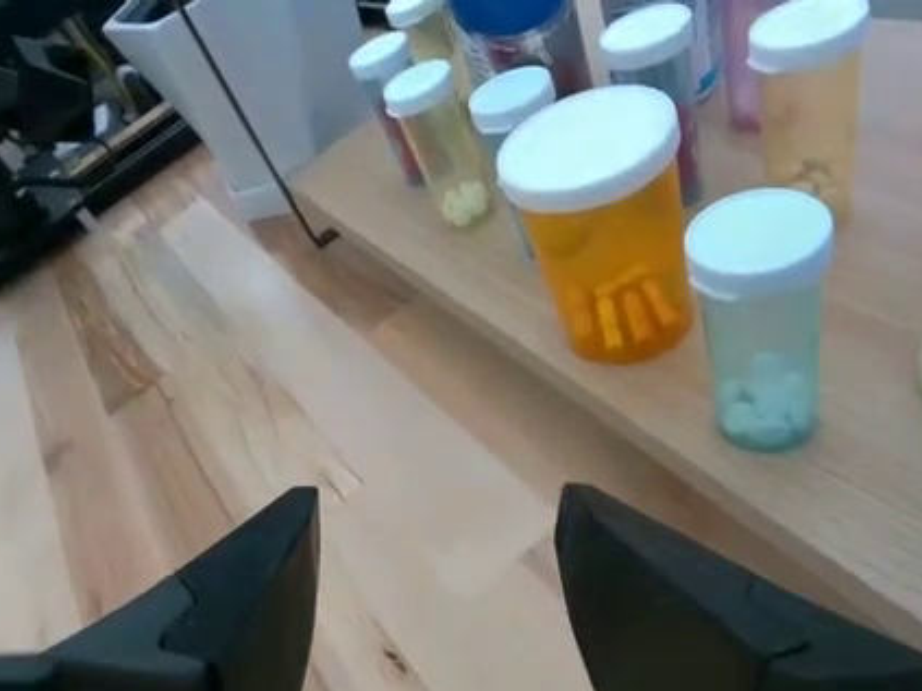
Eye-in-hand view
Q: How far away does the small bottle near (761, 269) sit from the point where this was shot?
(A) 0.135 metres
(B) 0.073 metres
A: A
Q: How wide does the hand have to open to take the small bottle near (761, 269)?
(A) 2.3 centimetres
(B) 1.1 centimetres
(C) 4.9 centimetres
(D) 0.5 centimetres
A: A
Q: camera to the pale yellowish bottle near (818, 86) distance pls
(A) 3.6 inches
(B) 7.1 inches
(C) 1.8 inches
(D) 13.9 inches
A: B
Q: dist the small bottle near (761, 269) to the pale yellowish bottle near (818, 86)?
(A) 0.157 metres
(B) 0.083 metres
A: B
